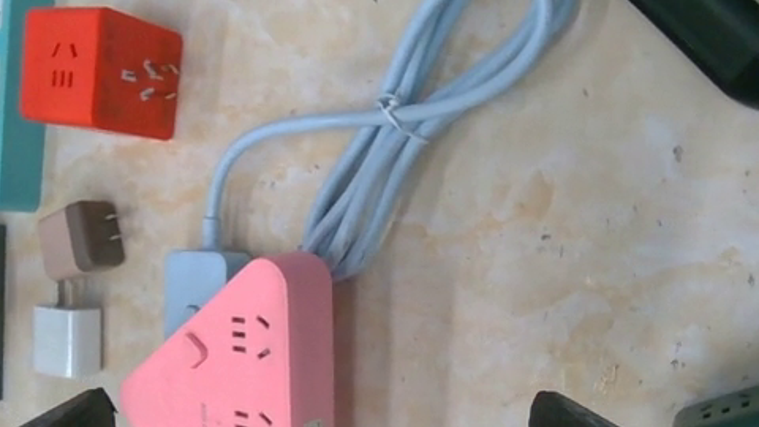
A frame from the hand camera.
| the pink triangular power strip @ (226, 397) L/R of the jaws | Left |
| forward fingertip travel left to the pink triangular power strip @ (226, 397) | 3.4 inches |
